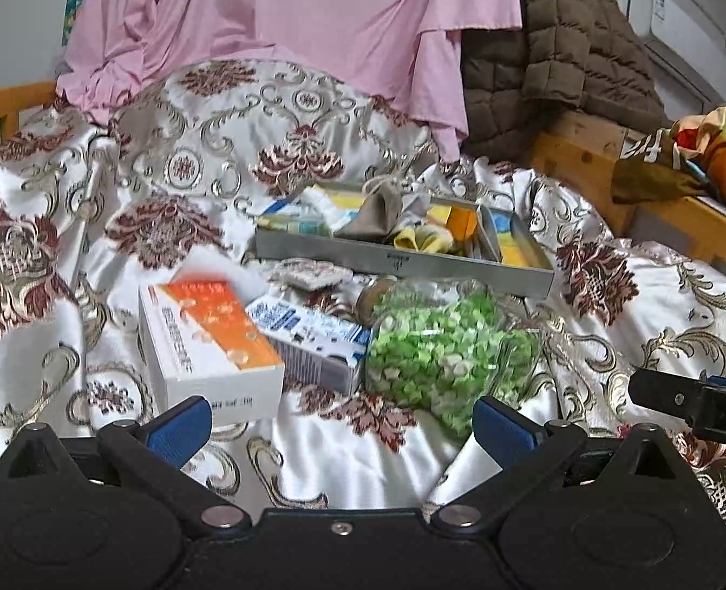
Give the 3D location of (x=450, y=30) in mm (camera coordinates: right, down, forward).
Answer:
(211, -613, 778)

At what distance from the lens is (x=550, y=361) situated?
0.330 m

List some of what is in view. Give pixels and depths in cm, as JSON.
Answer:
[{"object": "orange-and-white box", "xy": [213, 346], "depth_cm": 23.9}, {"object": "blue-and-white carton", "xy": [311, 335], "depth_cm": 31.8}, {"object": "brown quilted jacket", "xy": [570, 38], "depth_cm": 63.6}, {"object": "grey metal tray", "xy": [408, 261], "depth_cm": 43.9}, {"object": "pink cloth", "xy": [283, 11], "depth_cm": 89.7}]

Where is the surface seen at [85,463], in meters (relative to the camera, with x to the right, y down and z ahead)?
(-0.067, 0.041, 0.075)

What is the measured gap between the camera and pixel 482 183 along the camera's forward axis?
71.1 centimetres

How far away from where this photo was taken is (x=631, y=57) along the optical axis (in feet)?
2.411

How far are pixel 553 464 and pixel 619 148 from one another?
76.9 centimetres

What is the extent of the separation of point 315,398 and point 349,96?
67.9 cm

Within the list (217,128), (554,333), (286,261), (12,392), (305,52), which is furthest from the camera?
(305,52)

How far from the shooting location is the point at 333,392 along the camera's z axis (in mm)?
301

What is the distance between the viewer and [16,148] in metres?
0.377

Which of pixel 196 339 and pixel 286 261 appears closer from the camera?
pixel 196 339

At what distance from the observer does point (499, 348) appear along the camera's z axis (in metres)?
0.287

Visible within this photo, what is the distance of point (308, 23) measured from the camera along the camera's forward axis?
0.937 meters

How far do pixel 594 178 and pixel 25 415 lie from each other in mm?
838

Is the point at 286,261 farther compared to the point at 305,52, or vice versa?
the point at 305,52

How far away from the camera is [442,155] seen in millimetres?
835

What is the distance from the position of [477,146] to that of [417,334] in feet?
2.329
